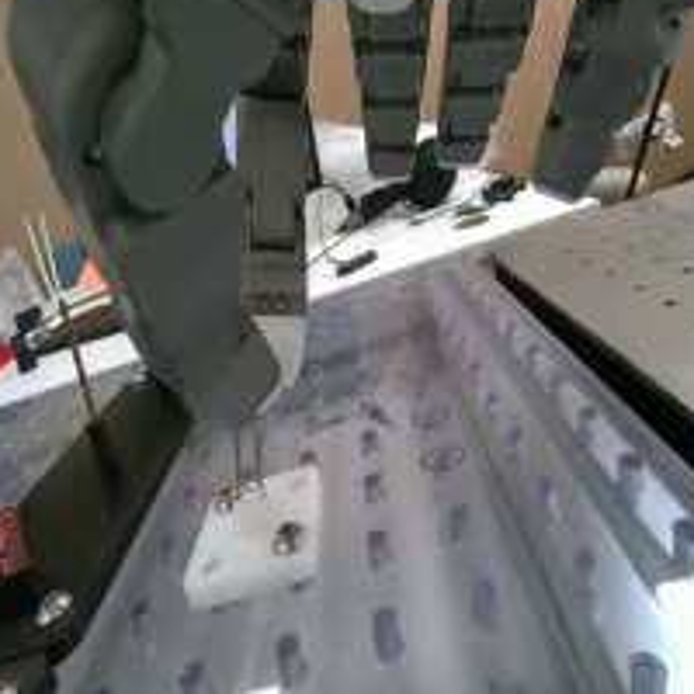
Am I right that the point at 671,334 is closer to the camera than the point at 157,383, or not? Yes.
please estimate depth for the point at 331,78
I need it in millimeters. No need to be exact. 2561 mm.
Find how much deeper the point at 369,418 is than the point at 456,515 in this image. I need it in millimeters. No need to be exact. 61 mm.
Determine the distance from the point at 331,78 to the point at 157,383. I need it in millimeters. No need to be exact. 2529 mm.
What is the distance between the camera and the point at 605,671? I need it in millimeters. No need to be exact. 95 mm.
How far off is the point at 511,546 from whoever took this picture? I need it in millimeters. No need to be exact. 127 mm.
